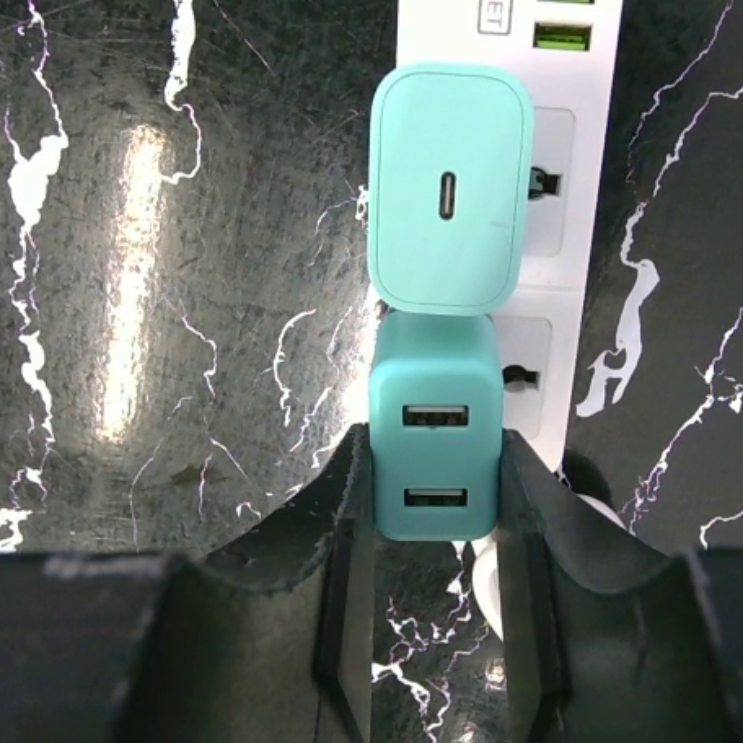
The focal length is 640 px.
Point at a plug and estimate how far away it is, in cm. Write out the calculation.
Location: (435, 442)
Edge pixels: (370, 426), (501, 426)
Size in pixels = 501 - 370 = 131 px
True size ≈ 2.5 cm
Distance from the camera = focal length × true size / size in pixels = 640 × 2.5 / 131 = 12.2 cm
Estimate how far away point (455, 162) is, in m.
0.11
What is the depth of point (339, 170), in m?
0.18
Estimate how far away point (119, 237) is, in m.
0.18
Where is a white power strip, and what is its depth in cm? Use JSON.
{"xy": [572, 140], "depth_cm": 14.5}
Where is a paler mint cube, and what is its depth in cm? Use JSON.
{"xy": [450, 189], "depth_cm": 10.9}
